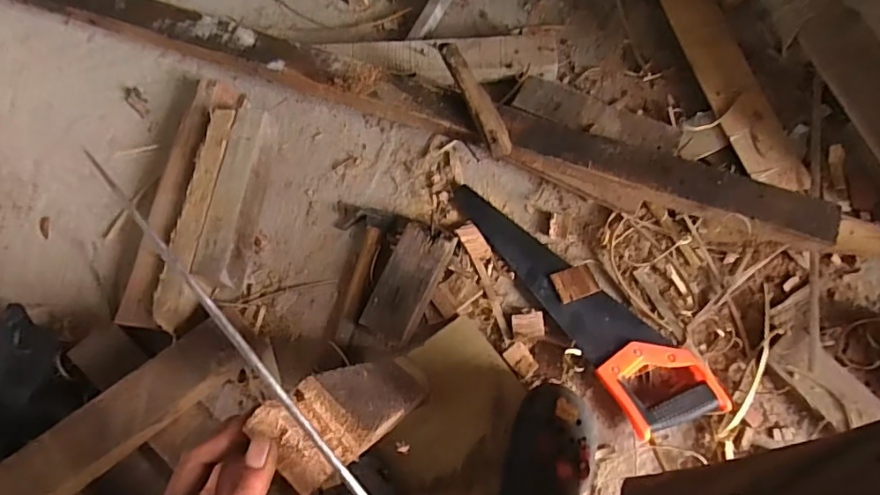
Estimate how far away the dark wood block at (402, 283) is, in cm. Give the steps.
Edge pixels: (442, 234), (391, 344)
Real size: about 15.9 cm
Apparent size = sqrt((442 - 391)^2 + (344 - 234)^2) = 121 px
Focal length: about 530 px
Depth = focal length * real size / apparent size = 530 * 15.9 / 121 = 69.6 cm
